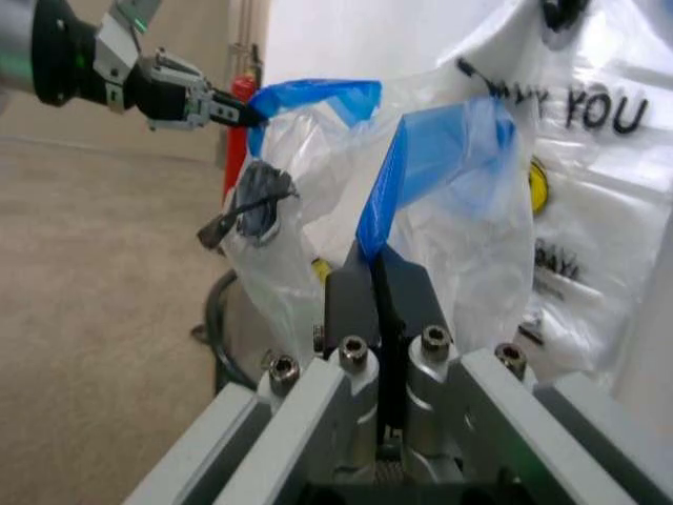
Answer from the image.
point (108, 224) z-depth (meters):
1.066
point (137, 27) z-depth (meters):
0.293
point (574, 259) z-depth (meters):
0.405
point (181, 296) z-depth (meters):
0.832
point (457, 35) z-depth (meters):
0.556
